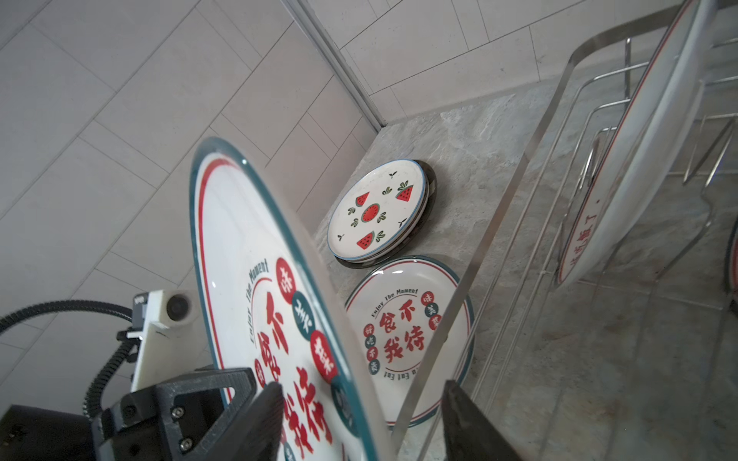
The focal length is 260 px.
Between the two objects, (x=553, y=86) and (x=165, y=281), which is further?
(x=165, y=281)

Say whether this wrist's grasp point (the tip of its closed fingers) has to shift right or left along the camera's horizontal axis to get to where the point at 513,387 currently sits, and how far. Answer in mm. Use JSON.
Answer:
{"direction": "right", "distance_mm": 144}

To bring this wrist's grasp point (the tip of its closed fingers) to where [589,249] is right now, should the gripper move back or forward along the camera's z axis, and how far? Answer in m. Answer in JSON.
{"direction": "forward", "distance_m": 0.045}

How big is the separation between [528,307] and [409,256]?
0.147 meters

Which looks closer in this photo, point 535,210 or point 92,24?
point 535,210

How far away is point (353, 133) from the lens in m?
0.729

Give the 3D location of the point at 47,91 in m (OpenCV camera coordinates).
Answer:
(-0.492, -0.239, 0.416)

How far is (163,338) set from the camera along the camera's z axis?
223mm

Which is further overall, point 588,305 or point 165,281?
point 165,281

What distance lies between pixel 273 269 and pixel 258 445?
60 millimetres

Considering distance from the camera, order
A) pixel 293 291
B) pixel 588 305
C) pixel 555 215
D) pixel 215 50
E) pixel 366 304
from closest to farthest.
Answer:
pixel 293 291, pixel 588 305, pixel 555 215, pixel 366 304, pixel 215 50

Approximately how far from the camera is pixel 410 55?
537mm

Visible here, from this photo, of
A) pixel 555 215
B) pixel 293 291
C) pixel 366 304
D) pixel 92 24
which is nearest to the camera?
pixel 293 291

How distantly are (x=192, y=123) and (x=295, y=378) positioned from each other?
58.7 cm

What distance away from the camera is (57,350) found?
0.468 meters

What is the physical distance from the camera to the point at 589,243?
5.42 inches

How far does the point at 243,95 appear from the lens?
56.6 cm

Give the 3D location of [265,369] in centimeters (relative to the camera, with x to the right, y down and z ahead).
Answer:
(-5.4, 6.7, 15.5)

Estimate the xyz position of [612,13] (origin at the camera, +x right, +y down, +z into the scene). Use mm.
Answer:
(332, -285, 337)

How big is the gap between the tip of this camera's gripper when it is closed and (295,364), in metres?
0.033

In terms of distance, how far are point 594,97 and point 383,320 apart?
1.279ft

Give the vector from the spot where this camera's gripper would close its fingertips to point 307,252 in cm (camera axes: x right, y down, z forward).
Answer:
(-1.0, -4.9, -3.6)

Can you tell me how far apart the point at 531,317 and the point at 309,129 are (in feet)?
1.993

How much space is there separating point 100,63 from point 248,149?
0.839ft

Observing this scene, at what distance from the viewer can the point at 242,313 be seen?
169mm

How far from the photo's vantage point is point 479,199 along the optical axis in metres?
0.368

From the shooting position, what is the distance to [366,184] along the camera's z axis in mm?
529
